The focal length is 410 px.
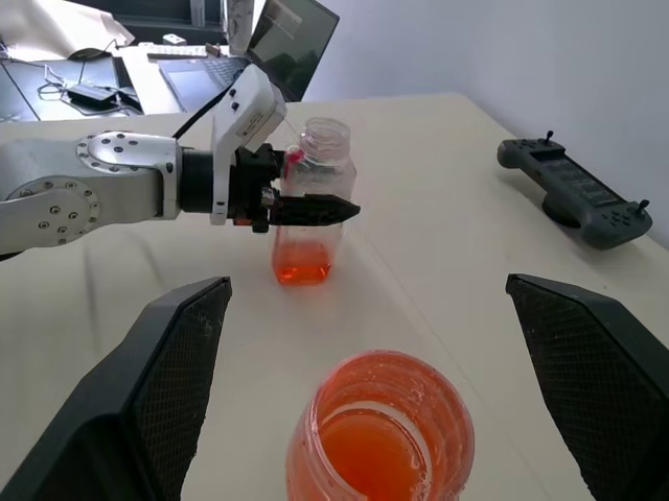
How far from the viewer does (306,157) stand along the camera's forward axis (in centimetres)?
30.8

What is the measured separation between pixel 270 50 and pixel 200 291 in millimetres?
1151

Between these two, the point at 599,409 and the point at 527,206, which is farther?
the point at 527,206

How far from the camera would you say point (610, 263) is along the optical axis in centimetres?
50.0

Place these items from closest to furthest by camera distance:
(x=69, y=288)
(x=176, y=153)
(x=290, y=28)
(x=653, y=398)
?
(x=653, y=398)
(x=176, y=153)
(x=69, y=288)
(x=290, y=28)

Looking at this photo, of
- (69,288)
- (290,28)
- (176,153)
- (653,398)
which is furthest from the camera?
(290,28)

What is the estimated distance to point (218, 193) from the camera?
0.297 meters

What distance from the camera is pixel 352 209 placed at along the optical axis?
343mm

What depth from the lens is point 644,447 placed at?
60 millimetres

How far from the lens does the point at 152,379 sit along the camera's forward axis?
0.202 ft

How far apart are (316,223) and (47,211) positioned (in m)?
0.184

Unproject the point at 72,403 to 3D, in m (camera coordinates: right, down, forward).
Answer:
(-0.036, 0.021, 0.057)

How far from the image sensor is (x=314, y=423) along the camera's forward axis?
0.489 ft

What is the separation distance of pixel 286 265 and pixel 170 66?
96.8 centimetres

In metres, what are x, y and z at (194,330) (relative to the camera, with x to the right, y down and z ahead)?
(-0.026, 0.015, 0.078)

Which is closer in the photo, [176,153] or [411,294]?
[176,153]

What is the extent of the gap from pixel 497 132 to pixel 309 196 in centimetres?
52.6

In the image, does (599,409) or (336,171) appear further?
(336,171)

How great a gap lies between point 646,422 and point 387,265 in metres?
0.382

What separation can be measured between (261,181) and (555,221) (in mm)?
427

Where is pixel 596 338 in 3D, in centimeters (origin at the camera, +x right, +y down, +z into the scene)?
(4.6, 1.5, 7.1)

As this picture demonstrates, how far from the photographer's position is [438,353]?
0.370 metres

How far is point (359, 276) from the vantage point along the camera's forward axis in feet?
1.389
